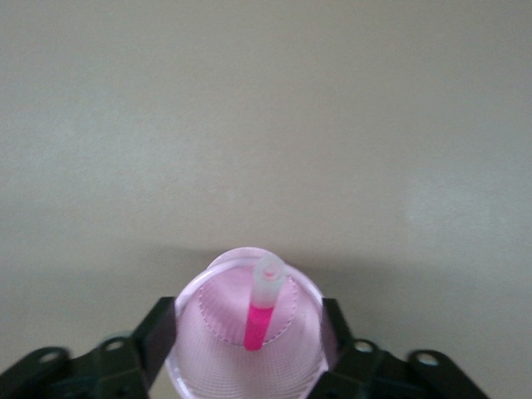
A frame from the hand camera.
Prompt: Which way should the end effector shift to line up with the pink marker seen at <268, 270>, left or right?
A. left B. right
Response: B.

